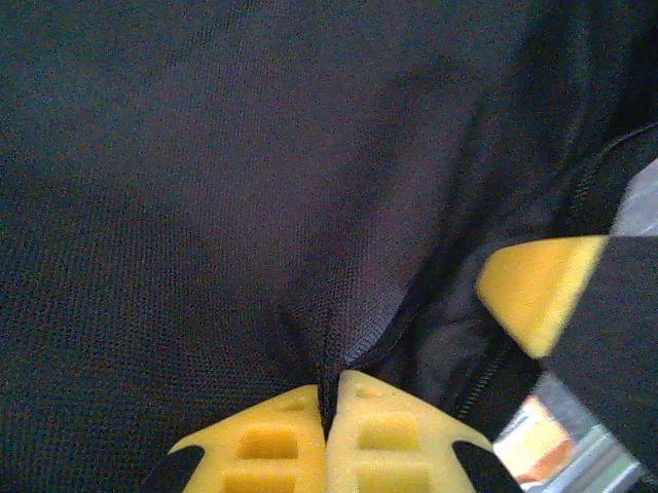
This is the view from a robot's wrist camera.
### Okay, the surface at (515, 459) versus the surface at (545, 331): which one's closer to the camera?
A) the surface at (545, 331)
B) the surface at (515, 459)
A

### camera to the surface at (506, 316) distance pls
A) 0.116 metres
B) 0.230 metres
A

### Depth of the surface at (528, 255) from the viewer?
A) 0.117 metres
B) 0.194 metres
A

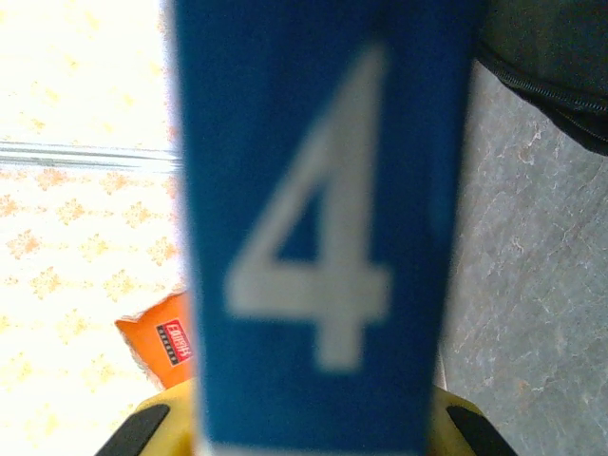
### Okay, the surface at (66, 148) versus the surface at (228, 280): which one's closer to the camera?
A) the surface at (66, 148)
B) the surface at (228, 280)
B

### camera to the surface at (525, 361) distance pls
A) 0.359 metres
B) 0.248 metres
A

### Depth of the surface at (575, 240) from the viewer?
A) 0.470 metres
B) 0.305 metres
B

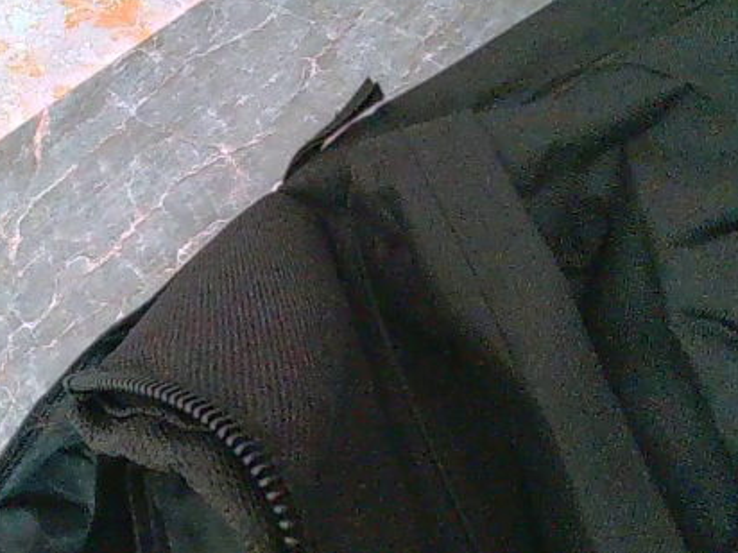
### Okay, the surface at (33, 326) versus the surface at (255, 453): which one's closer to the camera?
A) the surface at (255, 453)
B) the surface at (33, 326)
A

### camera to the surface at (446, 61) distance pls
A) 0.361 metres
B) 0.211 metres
A

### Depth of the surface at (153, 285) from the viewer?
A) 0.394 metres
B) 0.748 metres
A

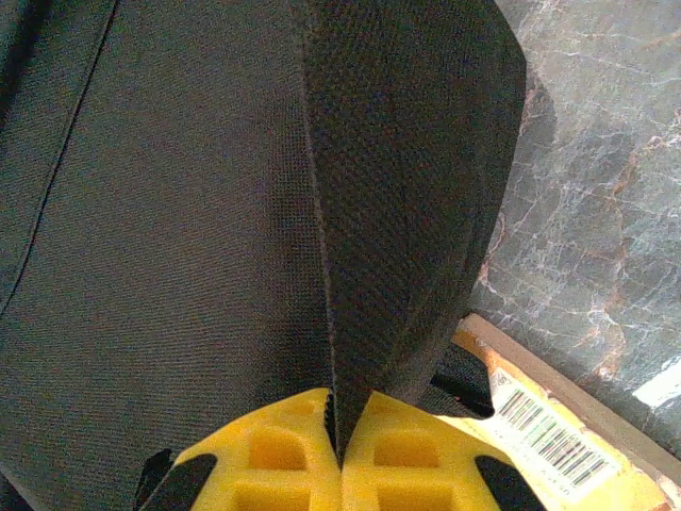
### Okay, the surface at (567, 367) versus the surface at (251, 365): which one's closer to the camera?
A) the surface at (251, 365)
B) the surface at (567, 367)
A

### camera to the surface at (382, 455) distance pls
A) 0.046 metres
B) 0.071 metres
B

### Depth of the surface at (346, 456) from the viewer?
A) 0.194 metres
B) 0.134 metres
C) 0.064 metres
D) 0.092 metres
C

